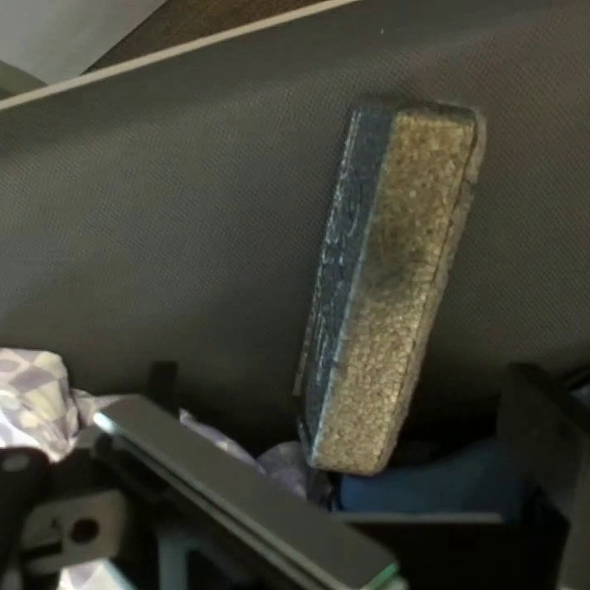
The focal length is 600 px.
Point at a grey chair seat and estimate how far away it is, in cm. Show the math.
Location: (89, 226)
Edges: (186, 51), (205, 418)
Size in pixels = sqrt((205 - 186)^2 + (418 - 51)^2) = 367 px
Physical size: about 14.9 cm
Distance from the camera = focal length * physical size / size in pixels = 600 * 14.9 / 367 = 24.4 cm
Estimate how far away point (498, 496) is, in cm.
20.9
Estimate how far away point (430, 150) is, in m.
0.168
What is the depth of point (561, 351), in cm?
24.7
